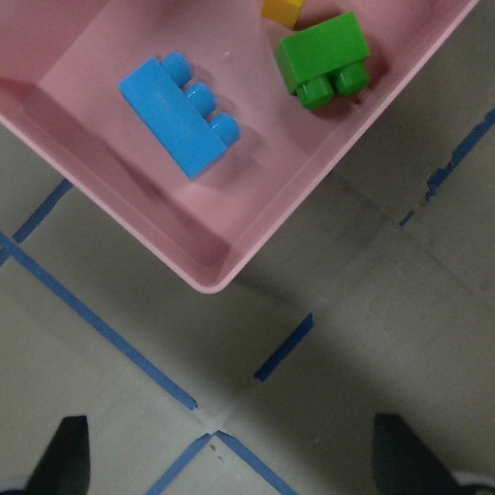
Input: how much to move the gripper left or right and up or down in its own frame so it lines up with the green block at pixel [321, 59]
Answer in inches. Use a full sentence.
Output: The alignment correction needed for the green block at pixel [321, 59] in the gripper's own frame is 3.3in right and 7.1in up.
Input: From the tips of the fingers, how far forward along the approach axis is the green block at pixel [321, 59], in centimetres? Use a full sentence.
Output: In the gripper's forward direction, the gap from the tips to the green block at pixel [321, 59] measures 23.7cm.
